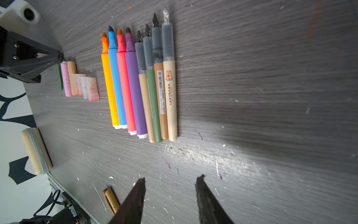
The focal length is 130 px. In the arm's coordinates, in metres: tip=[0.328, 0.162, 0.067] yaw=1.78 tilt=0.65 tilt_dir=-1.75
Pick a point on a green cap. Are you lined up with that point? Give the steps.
Green cap: at (60, 77)
Spot straight below the gripper: (197, 153)
Gap right in the image ~ -0.289 m
Gap up in the image ~ 0.077 m
Image right, in the arm's axes = (cos(yaw), sin(yaw)) = (cos(1.78), sin(1.78)) = (-0.208, 0.978)
Image up, in the arm's axes = (-sin(yaw), cos(yaw)) = (-0.978, -0.208)
Move = gap right * image right + gap up * image up = -0.289 * (-0.208, 0.978) + 0.077 * (-0.978, -0.208) = (-0.015, -0.299) m
New position = tip + move = (0.328, 0.162) + (-0.015, -0.299) = (0.313, -0.137) m
Length of the move = sqrt((-0.015)**2 + (-0.299)**2) = 0.299 m
Lined up (within 0.02 m)? 0.299 >= 0.02, so no
